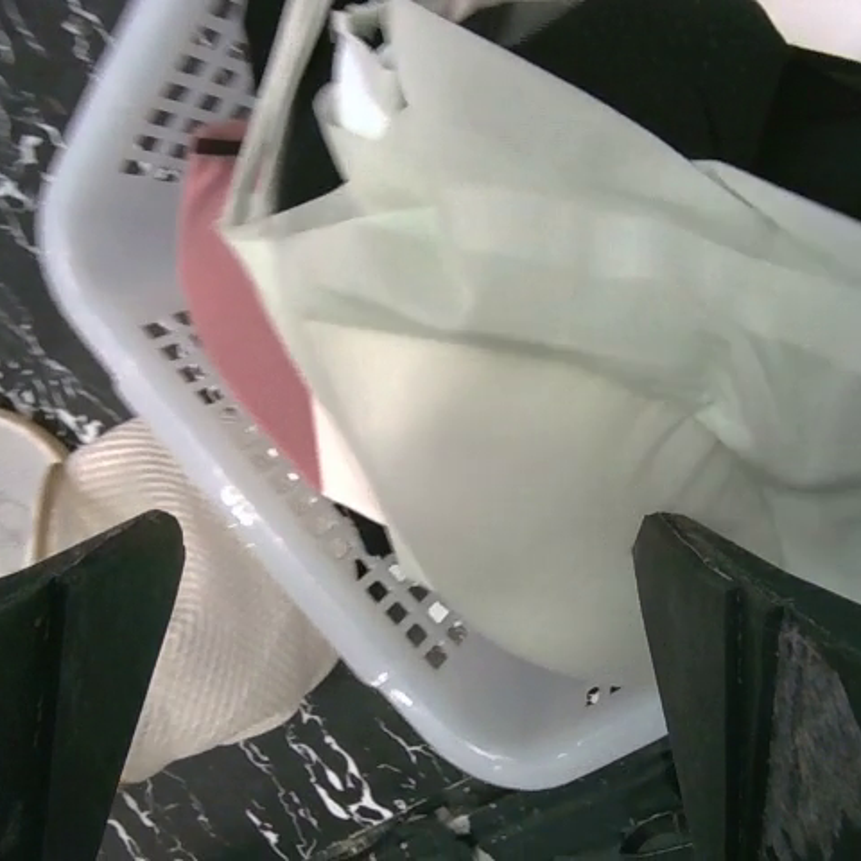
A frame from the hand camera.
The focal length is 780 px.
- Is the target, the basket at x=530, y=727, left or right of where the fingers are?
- Right
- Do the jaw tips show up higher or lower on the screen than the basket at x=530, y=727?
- Higher
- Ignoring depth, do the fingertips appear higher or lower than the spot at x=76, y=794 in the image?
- Higher
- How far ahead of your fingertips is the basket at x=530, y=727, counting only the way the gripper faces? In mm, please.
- 10 mm
